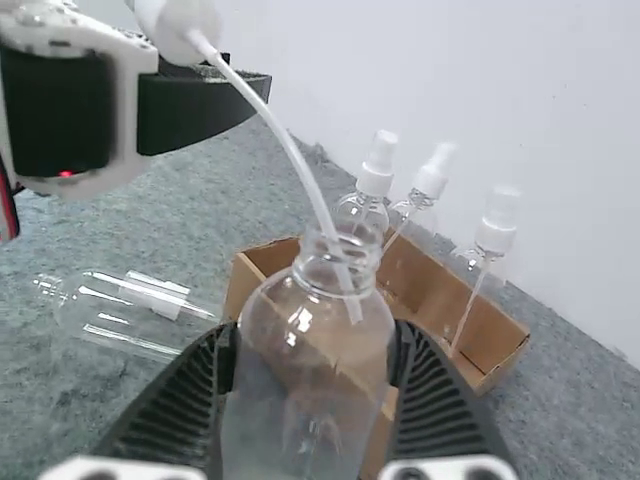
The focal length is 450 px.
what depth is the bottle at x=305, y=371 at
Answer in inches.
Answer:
4 in.
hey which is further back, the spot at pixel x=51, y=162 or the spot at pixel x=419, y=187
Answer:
The spot at pixel x=419, y=187.
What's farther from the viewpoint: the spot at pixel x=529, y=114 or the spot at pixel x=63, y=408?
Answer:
The spot at pixel x=529, y=114.
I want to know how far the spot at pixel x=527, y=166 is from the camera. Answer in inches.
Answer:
18 in.
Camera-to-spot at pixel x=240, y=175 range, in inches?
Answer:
20 in.
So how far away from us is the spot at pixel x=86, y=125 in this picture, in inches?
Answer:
5 in.
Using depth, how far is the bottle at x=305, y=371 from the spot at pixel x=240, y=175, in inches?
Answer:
16 in.
